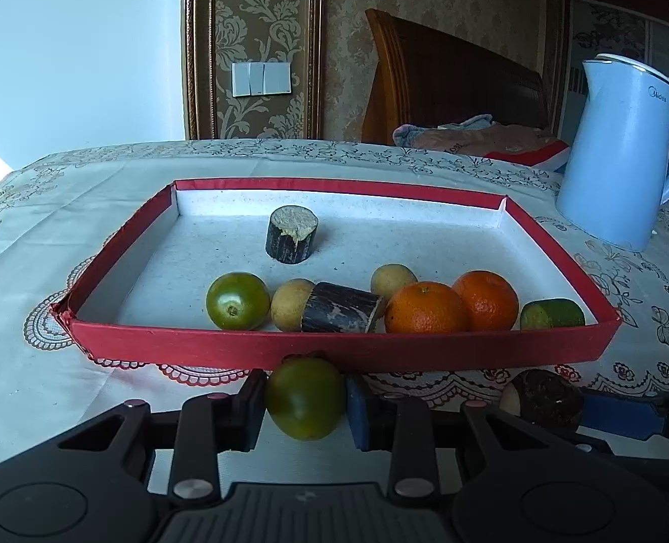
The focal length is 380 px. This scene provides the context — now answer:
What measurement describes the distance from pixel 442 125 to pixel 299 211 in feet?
4.142

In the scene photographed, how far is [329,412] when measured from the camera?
13.4 cm

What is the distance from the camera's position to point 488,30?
1.572 metres

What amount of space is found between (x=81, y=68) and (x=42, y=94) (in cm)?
10.7

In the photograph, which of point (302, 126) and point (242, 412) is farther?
point (302, 126)

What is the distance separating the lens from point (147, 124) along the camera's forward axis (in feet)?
2.564

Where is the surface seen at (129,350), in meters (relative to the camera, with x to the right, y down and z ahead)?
(-0.102, 0.039, 0.165)

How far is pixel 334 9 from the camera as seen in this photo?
974mm

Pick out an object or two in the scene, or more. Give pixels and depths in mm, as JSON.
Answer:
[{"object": "round green fruit", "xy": [304, 398], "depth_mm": 132}]

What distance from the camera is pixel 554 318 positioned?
18.7cm

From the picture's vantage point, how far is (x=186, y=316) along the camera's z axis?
212mm

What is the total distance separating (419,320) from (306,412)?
0.251 feet

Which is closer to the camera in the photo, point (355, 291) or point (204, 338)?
point (204, 338)

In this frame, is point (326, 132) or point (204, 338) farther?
point (326, 132)

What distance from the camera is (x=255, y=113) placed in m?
0.917

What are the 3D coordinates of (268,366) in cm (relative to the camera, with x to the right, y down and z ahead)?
(-3.1, 4.5, 17.4)

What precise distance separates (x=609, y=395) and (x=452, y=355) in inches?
3.32

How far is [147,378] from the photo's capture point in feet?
0.555
